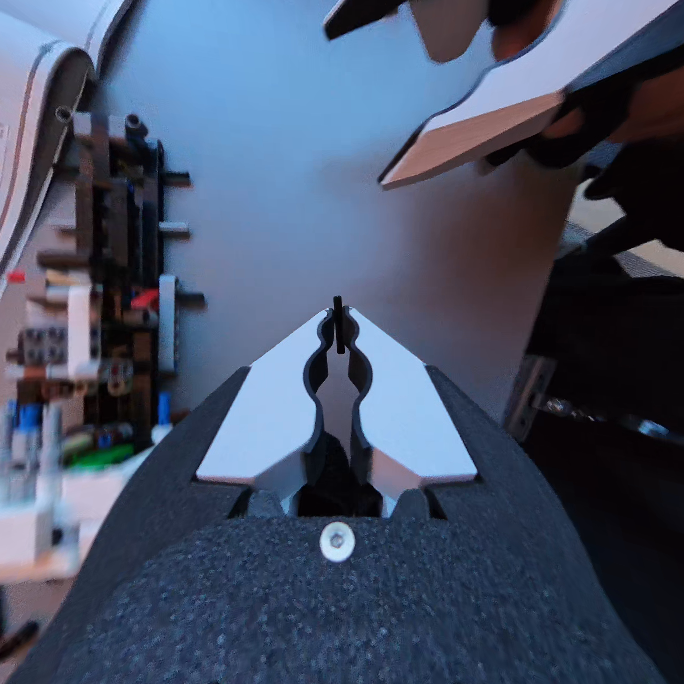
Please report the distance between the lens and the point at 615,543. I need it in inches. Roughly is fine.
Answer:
7 in.
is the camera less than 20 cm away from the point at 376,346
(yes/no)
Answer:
Yes.
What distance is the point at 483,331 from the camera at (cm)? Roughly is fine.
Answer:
20 cm.
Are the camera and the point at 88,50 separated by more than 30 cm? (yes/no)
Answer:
No.
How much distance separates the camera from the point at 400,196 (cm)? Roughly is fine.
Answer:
19 cm.
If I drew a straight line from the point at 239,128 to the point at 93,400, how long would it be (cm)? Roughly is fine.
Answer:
18 cm.
